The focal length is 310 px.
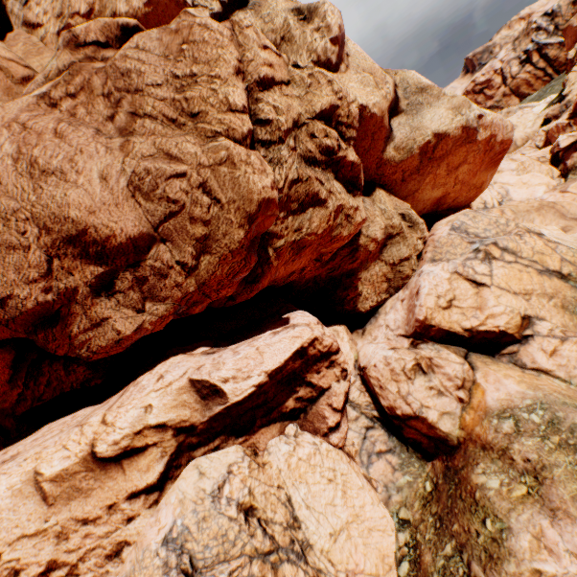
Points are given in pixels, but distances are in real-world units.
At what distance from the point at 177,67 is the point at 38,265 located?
6445 millimetres

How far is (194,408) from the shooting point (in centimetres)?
912

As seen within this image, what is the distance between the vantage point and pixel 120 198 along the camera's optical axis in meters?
7.82

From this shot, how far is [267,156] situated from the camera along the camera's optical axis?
31.5 feet

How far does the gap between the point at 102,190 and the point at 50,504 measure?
7899mm

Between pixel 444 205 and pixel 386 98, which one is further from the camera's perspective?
pixel 444 205

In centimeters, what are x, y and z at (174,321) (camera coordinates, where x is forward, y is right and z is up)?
(1286, -477, -138)

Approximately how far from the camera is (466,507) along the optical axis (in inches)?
351

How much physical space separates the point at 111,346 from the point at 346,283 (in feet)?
32.8

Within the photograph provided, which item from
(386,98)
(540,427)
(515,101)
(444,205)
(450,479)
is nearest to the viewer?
(540,427)

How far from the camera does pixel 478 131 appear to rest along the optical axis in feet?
43.3

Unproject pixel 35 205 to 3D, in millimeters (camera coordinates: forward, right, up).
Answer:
(7384, -6134, 2018)

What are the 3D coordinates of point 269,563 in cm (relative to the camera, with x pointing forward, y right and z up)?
(844, -51, -748)

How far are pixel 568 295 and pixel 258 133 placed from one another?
41.0 ft

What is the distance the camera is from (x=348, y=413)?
13127 millimetres

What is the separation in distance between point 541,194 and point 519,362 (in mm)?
14023

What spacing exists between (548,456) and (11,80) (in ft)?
65.3

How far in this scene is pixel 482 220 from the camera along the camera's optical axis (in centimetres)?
1356

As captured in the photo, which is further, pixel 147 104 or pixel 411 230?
pixel 411 230

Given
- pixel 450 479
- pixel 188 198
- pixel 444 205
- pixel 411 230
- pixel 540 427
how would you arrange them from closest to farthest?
pixel 188 198 < pixel 540 427 < pixel 450 479 < pixel 411 230 < pixel 444 205

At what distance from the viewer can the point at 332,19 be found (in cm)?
1125

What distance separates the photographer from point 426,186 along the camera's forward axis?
587 inches

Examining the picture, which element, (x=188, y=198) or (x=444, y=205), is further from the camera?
(x=444, y=205)
